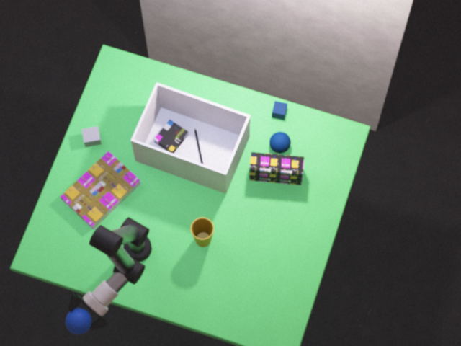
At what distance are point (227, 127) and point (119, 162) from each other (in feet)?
1.142

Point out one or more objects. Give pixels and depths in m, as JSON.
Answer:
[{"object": "box", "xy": [276, 168], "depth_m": 3.591}]

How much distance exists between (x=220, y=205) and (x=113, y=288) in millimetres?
466

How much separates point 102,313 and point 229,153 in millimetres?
661

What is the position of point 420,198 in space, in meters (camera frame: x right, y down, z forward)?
(0.701, 0.094, 4.452)

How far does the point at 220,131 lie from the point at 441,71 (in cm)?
126.0

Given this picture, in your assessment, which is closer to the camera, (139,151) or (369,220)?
(139,151)

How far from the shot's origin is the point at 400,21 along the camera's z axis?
373.3 cm

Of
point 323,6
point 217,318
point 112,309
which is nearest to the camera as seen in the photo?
point 217,318

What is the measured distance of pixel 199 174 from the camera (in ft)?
11.767

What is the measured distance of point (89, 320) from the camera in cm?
338.4

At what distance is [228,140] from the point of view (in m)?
3.723

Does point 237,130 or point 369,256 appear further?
point 369,256

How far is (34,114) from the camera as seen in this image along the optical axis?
4.577 meters

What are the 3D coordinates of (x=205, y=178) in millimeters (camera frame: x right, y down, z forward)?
(-74, 16, 3603)

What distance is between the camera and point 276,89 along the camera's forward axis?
4492 millimetres

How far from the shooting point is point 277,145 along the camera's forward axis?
11.995 ft

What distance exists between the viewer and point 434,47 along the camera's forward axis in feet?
15.313
